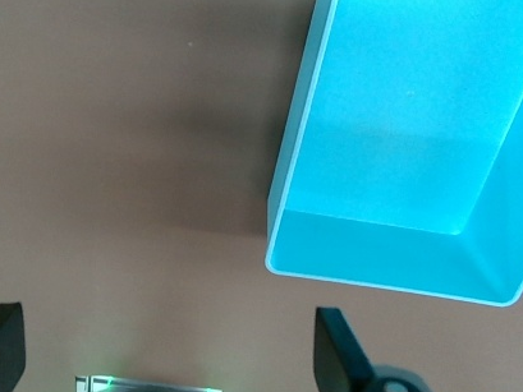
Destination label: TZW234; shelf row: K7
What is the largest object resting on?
A plain brown surface
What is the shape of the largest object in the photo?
Box-like, with rounded corners
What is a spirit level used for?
It is used to check whether a surface is level or upright.
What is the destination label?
TZW234
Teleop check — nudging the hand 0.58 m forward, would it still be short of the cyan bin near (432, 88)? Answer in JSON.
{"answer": false}
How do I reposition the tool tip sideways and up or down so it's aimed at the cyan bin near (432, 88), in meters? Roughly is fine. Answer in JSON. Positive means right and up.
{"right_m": 0.23, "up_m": 0.07}
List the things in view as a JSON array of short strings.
["blue open bin", "brown surface", "black gripper parts", "silvery edge with green glints"]
